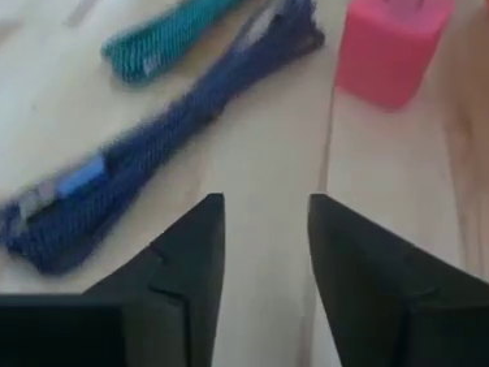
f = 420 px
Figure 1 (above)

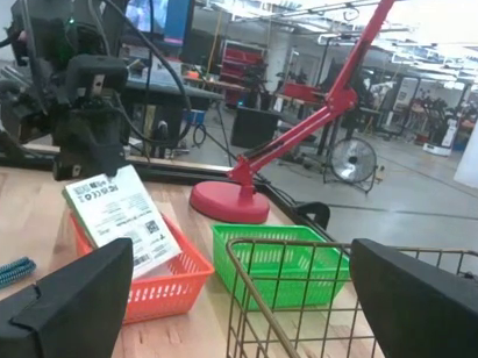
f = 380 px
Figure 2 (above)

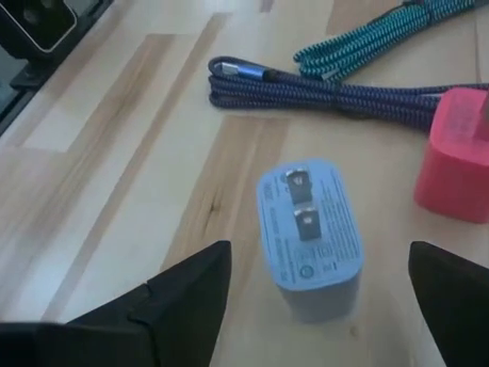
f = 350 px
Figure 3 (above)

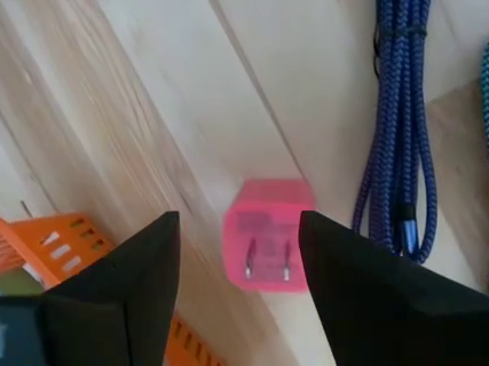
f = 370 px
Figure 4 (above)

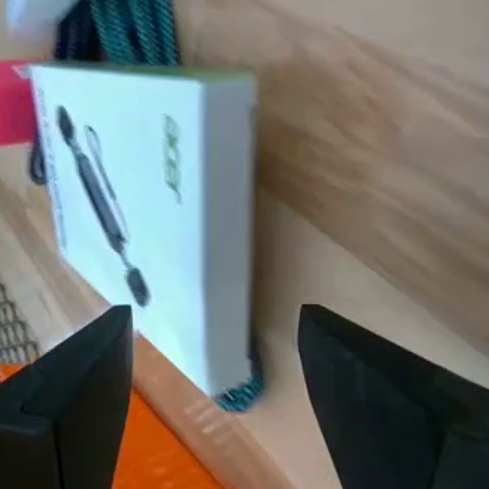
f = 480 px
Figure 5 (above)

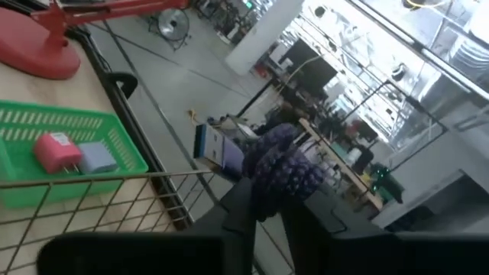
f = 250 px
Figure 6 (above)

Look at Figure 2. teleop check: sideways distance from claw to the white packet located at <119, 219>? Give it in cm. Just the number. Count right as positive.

-10.4

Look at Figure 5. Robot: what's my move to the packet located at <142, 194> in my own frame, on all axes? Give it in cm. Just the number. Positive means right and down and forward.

[-2.0, -2.3, 3.2]

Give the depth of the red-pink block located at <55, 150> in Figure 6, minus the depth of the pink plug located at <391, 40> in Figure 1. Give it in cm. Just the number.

13.7

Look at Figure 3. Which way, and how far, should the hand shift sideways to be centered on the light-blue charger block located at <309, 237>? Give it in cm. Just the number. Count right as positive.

-0.5

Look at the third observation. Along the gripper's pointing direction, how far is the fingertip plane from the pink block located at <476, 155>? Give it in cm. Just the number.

1.6

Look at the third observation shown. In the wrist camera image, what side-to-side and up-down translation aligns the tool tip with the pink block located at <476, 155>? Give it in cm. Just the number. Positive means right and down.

[5.1, -2.8]

